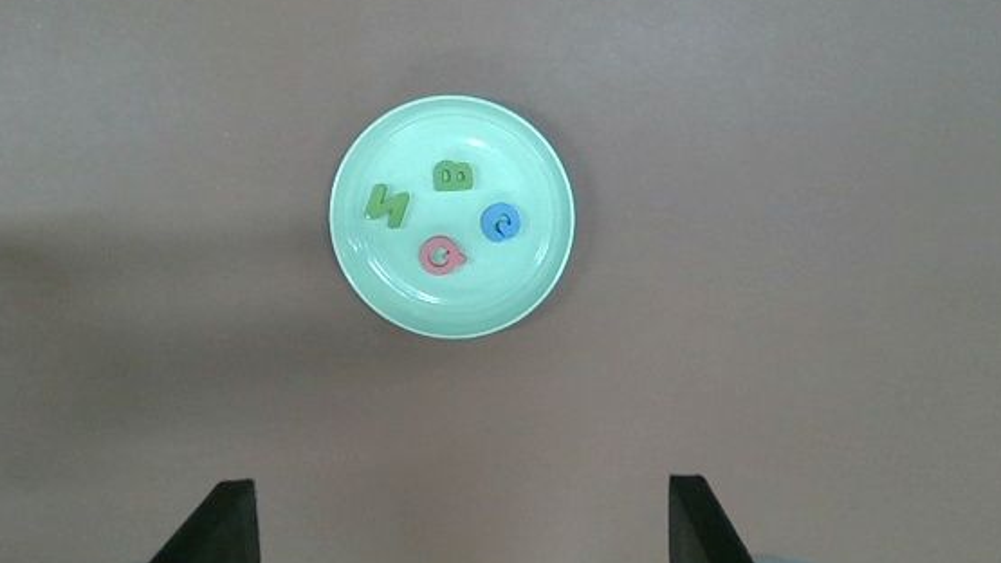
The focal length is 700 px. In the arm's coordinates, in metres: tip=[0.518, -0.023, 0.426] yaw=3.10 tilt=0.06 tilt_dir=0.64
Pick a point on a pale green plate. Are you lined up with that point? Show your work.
Pale green plate: pixel (534, 296)
Spot straight below the gripper: (514, 230)
Gap right in the image: about 0.016 m
Gap up in the image: about -0.053 m
Image right, in the arm's axes = (cos(yaw), sin(yaw)) = (cos(3.10), sin(3.10)) = (-0.999, 0.042)
Image up, in the arm's axes = (-sin(yaw), cos(yaw)) = (-0.042, -0.999)
Move = gap right * image right + gap up * image up = 0.016 * (-0.999, 0.042) + (-0.053) * (-0.042, -0.999) = (-0.014, 0.054) m
Target = tip + move = (0.518, -0.023) + (-0.014, 0.054) = (0.504, 0.031) m
Distance to move = sqrt((-0.014)^2 + 0.054^2) = 0.056 m
Lined up (within 0.02 m)? 0.056 >= 0.02, so no
